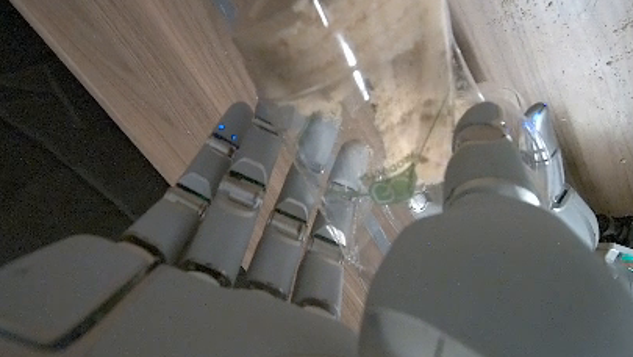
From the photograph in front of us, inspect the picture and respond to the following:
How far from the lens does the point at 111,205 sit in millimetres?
480

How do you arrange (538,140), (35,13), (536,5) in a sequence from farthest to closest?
(35,13)
(536,5)
(538,140)

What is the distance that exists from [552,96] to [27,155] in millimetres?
596

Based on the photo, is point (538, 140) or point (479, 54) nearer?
point (538, 140)

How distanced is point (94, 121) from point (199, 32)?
0.228 metres

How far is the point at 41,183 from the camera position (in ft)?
1.385

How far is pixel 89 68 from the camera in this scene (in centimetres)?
48.0

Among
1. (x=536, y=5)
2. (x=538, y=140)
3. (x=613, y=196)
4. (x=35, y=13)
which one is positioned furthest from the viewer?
(x=35, y=13)

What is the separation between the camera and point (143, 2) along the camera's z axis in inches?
16.20

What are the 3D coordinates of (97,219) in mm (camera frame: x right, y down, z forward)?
(-297, 53, 457)

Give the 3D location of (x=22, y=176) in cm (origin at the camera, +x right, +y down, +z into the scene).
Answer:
(-35.8, -0.2, 41.0)

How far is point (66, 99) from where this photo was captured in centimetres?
48.8

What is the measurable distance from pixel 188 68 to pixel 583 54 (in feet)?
1.361

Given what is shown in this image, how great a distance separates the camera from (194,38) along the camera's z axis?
0.418 meters

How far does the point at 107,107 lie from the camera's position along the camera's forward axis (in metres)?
0.509

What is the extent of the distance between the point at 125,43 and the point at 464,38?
396mm

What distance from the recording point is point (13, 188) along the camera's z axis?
39.7cm

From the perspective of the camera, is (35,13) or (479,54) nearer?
(479,54)

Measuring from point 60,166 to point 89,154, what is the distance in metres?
0.044

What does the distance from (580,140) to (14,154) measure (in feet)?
2.093

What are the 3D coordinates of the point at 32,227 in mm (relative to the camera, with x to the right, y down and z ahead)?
(-338, 55, 396)

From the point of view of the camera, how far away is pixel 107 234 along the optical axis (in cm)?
46.0

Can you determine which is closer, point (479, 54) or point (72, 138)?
point (479, 54)
